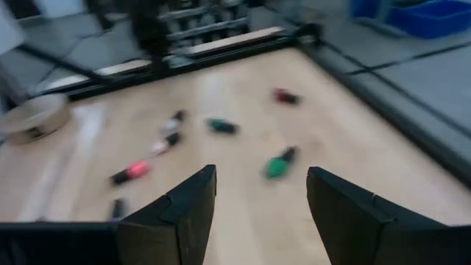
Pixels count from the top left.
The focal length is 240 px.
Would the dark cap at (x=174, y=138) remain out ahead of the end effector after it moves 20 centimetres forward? yep
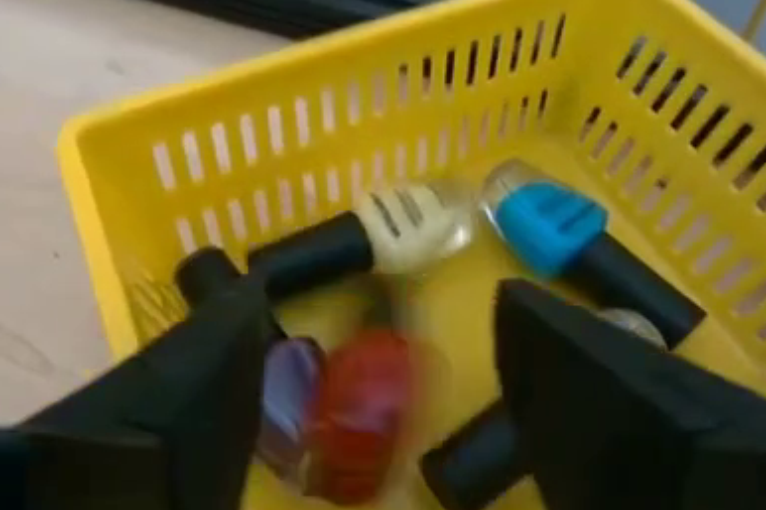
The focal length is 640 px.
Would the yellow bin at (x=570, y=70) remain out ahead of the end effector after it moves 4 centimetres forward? yep
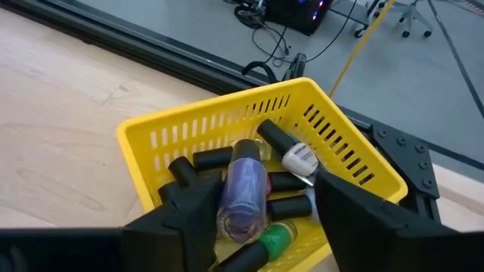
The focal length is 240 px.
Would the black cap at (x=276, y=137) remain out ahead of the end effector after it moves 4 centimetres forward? yep
